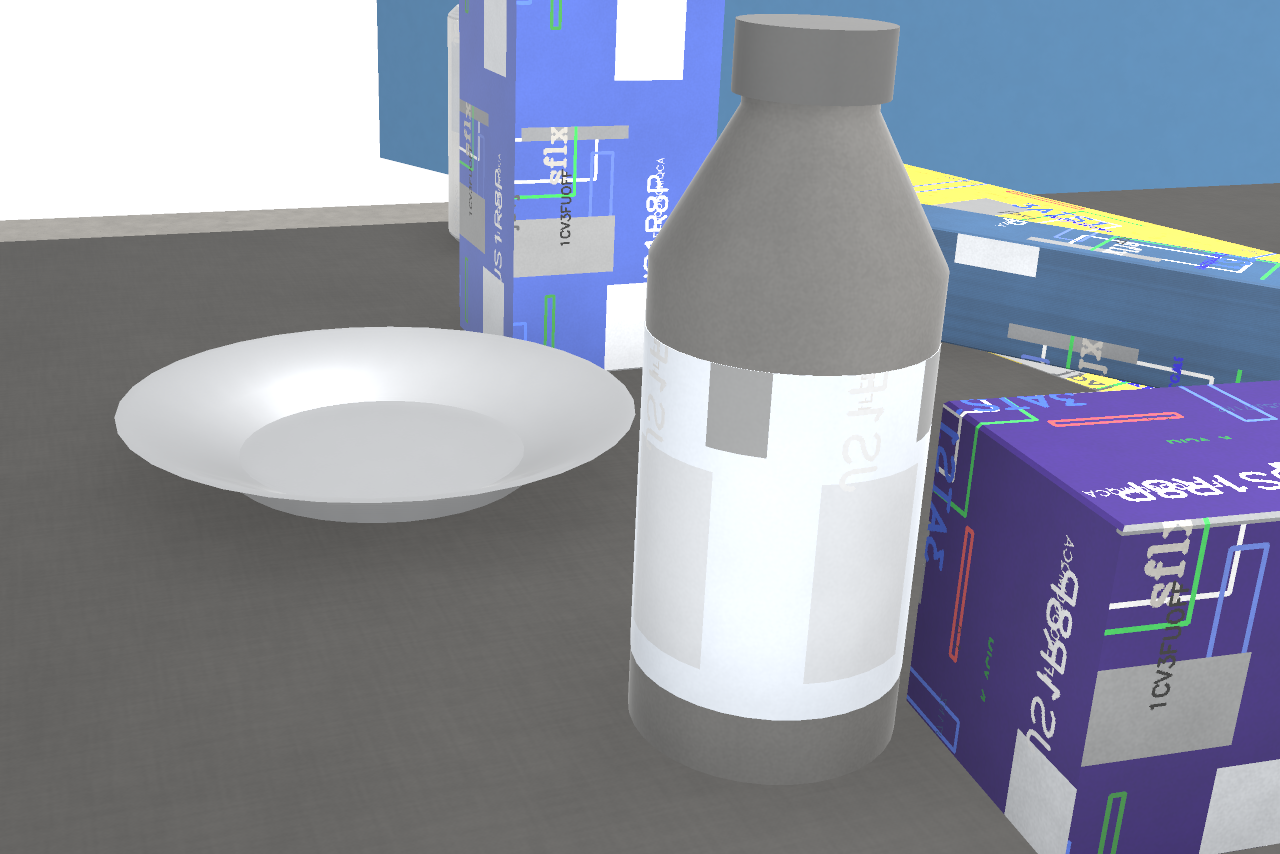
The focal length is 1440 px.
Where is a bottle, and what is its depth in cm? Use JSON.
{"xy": [785, 419], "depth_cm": 26.0}
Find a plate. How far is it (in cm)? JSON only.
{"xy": [375, 420], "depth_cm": 45.7}
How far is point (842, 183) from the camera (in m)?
0.26
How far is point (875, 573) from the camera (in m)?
0.28
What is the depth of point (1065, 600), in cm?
25.5
